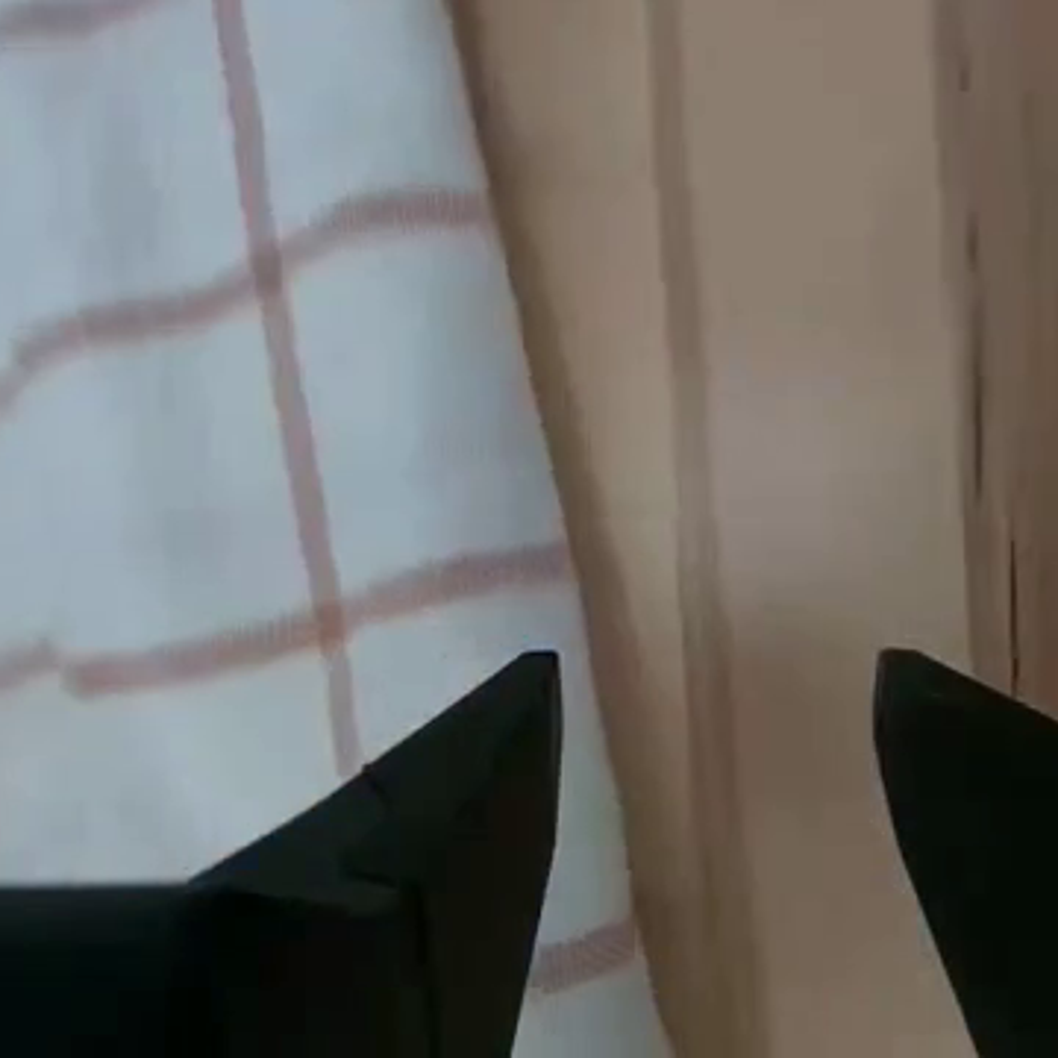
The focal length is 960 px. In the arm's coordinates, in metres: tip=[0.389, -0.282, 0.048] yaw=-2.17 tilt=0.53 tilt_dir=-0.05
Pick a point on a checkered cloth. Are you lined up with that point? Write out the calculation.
Checkered cloth: at (154, 518)
Going straight down, the gripper lands at: (786, 686)
Error right in the picture ≈ -0.122 m
Error up in the picture ≈ 0.030 m
Picture right, in the arm's axes = (cos(yaw), sin(yaw)) = (cos(-2.17), sin(-2.17)) = (-0.564, -0.826)
Picture up, in the arm's axes = (-sin(yaw), cos(yaw)) = (0.826, -0.564)
Move = error right * picture right + error up * picture up = -0.122 * (-0.564, -0.826) + 0.030 * (0.826, -0.564) = (0.094, 0.084) m
New position = tip + move = (0.389, -0.282) + (0.094, 0.084) = (0.483, -0.198) m
Distance to move = sqrt(0.094^2 + 0.084^2) = 0.126 m
Lined up (within 0.02 m)? 0.126 >= 0.02, so no
